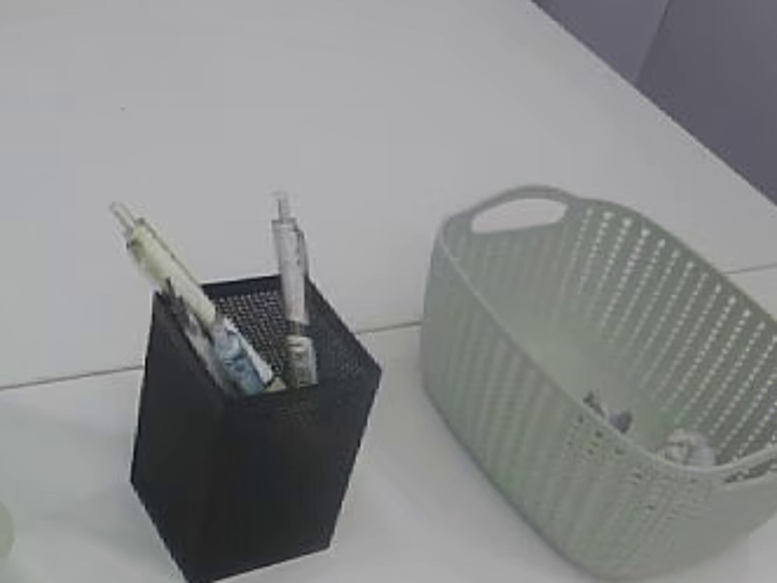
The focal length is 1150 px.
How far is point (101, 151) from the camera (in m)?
0.745
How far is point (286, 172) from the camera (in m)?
0.781
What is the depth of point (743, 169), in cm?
120.4
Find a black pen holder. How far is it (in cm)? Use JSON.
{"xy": [237, 476], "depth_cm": 46.1}
